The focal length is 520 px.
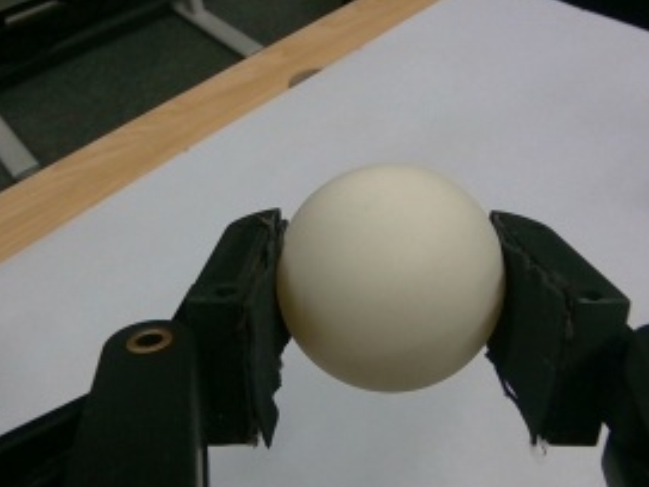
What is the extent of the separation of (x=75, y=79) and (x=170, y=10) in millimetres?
458

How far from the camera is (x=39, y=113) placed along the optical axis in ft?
4.97

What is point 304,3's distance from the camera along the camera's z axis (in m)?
1.80

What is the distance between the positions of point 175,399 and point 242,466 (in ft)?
0.74

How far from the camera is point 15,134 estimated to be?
1.46 metres

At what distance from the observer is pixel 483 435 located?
26.5 centimetres

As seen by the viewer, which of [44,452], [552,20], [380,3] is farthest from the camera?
[380,3]

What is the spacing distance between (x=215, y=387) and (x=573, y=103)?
0.44m

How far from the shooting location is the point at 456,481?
9.92 inches

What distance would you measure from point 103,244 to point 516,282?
33.2cm

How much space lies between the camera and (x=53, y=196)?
16.84 inches

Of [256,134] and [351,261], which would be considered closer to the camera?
[351,261]

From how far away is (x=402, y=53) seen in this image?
486 mm

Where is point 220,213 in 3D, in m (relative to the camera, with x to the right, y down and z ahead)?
(-0.074, -0.021, 0.373)

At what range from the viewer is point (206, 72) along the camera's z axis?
5.207 ft

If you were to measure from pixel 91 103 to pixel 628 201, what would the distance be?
1522 millimetres

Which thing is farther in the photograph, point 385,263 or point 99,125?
point 99,125

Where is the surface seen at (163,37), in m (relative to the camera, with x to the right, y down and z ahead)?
(-0.538, -0.692, 1.734)

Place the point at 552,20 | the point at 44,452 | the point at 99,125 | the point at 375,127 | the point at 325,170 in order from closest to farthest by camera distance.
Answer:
the point at 44,452, the point at 325,170, the point at 375,127, the point at 552,20, the point at 99,125

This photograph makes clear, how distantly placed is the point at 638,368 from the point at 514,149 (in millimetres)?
358

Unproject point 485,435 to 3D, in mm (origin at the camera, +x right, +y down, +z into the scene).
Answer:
(83, 99, 265)

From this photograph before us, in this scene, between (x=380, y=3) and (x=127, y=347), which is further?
(x=380, y=3)

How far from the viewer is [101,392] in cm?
6.2
